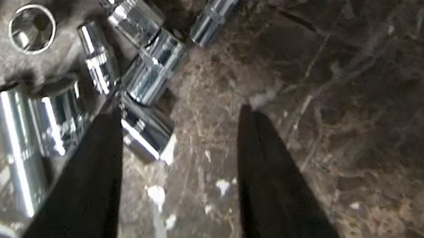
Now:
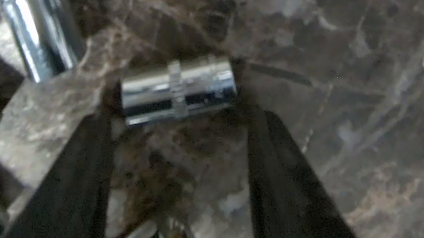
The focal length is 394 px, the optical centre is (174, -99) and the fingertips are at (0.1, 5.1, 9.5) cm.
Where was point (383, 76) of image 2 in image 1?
[362, 34]
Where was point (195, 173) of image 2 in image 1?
[238, 74]
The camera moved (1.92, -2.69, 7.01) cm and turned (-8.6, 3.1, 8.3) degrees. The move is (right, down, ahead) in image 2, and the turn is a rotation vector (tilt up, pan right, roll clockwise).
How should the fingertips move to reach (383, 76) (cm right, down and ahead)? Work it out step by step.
Match in image 1: (362, 34)
Lens distortion: small
Without the rotation = (362, 34) rotated by (8.6, -3.1, -8.3) degrees = (343, -56)
Parallax in y = -56 − 76 = -132 px
Pixels from centre = -56 − (-99) = 43 px
Depth = (focal length × move down − pixels from centre × move ahead) / parallax = (394 × (-2.69) − 43 × 7.01) / (-132) = (-1059.86 − 301.43) / (-132) = -1361.29 / (-132) = 10.3 cm
Right of the camera ≈ 5.5 cm
Down from the camera ≈ 4.3 cm
Offset = (right, down, depth) − fingertips = (5.5, 4.3, 10.3) − (0.1, 5.1, 9.5) = (5.4, -0.8, 0.8) cm
Between the fingers? no
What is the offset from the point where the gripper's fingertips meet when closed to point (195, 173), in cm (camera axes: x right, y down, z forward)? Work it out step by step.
Match in image 1: (238, 74)
Lens distortion: small
Without the rotation = (238, 74) rotated by (8.6, -3.1, -8.3) degrees = (232, -2)
Parallax in y = -2 − 173 = -175 px
Pixels from centre = -2 − (-99) = 97 px
Depth = (focal length × move down − pixels from centre × move ahead) / parallax = (394 × (-2.69) − 97 × 7.01) / (-175) = (-1059.86 − 679.97) / (-175) = -1739.83 / (-175) = 9.9 cm
Right of the camera ≈ 0.5 cm
Down from the camera ≈ 6.4 cm
Offset = (right, down, depth) − fingertips = (0.5, 6.4, 9.9) − (0.1, 5.1, 9.5) = (0.4, 1.3, 0.4) cm
Between the fingers? maybe
